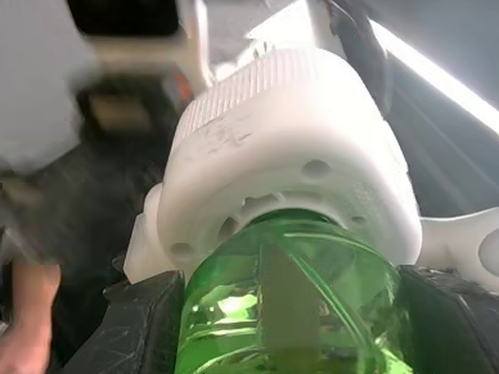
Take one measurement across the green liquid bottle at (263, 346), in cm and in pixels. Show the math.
Real size: about 4.0 cm
Edge pixels: (177, 356), (409, 330)
Apparent size = sqrt((409 - 177)^2 + (356 - 330)^2) = 233 px
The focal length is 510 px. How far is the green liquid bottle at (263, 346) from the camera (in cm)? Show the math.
Distance from the camera = focal length * real size / apparent size = 510 * 4.0 / 233 = 8.8 cm
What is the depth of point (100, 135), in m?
0.18
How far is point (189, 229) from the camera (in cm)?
10.9
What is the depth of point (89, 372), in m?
0.07
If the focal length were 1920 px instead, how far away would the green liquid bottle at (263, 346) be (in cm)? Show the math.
Distance from the camera = focal length * real size / apparent size = 1920 * 4.0 / 233 = 33.0 cm
